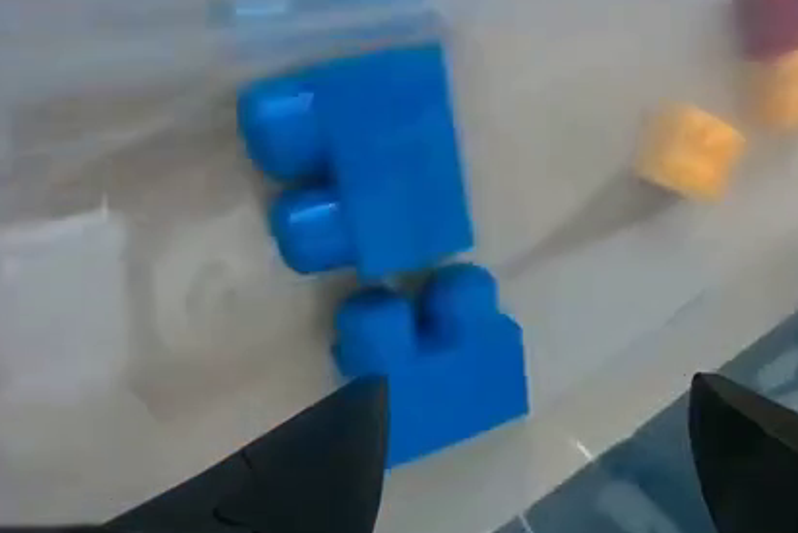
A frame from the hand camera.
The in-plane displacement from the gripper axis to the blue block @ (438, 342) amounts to 2.8 centimeters left and 3.7 centimeters down.
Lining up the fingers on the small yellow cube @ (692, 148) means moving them 7.1 centimeters right and 2.5 centimeters up.
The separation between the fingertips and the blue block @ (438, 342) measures 11.8 centimeters.
